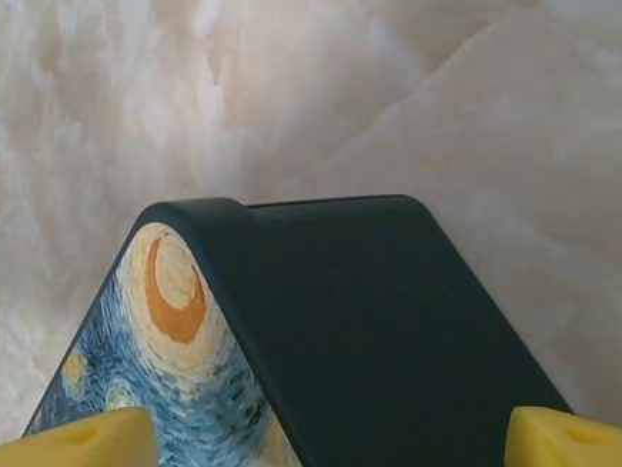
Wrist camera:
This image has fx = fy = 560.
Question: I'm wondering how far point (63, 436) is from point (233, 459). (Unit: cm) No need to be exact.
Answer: approx. 3 cm

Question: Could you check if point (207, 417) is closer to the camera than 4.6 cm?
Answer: no

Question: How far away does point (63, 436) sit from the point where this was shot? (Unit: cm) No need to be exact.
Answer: approx. 8 cm

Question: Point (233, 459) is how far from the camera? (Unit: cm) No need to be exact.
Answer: approx. 9 cm

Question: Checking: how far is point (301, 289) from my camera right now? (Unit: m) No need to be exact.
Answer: approx. 0.10 m

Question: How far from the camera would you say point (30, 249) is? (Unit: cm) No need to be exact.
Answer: approx. 37 cm

